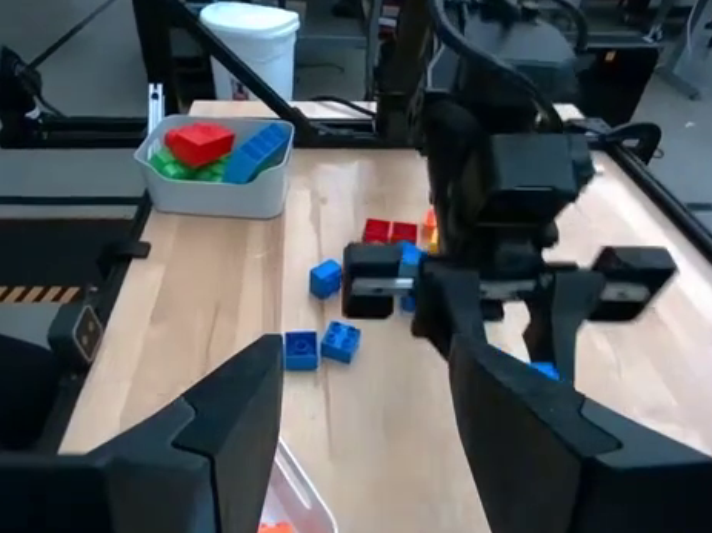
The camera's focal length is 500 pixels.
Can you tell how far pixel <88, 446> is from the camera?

40.6 cm

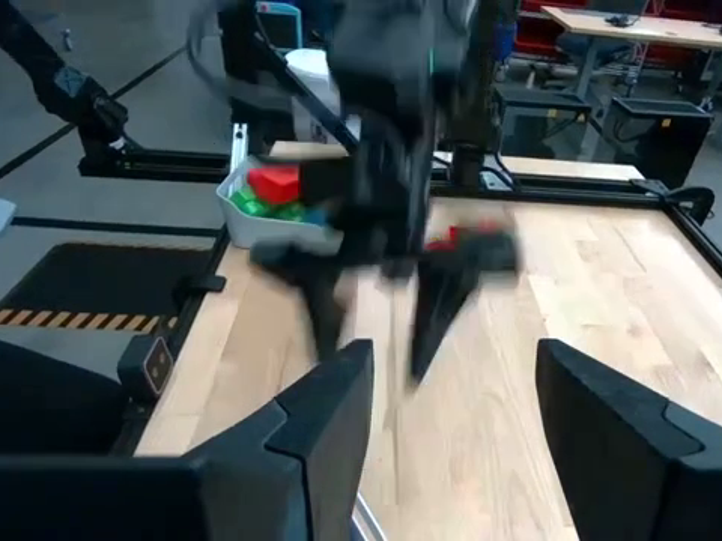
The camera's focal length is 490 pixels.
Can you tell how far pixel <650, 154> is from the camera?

239.2 cm

